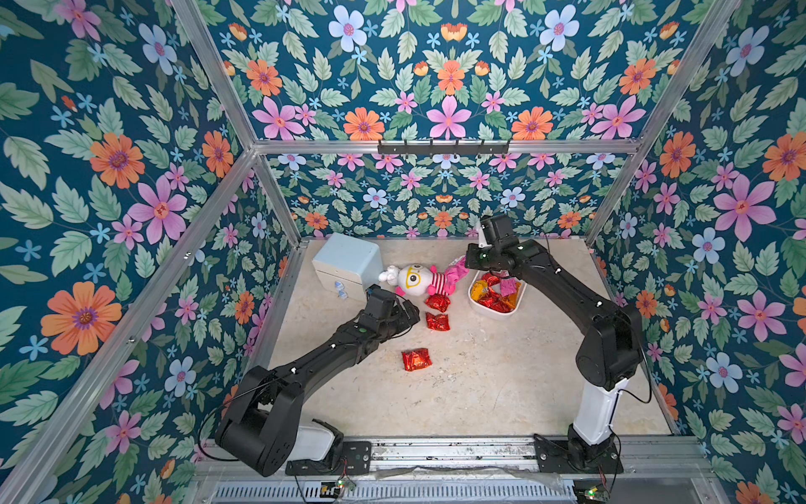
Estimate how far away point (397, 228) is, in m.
1.23
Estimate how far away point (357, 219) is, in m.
1.20
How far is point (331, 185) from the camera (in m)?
1.08
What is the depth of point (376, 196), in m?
1.11
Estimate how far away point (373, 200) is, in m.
1.12
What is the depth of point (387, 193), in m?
1.11
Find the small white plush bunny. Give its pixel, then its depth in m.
(390, 275), 1.056 m
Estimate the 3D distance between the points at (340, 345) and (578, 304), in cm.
43.7
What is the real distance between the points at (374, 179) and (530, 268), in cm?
67.0
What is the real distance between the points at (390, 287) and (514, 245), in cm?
50.5
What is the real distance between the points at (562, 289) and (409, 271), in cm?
55.6
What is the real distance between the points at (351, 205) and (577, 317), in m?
0.87
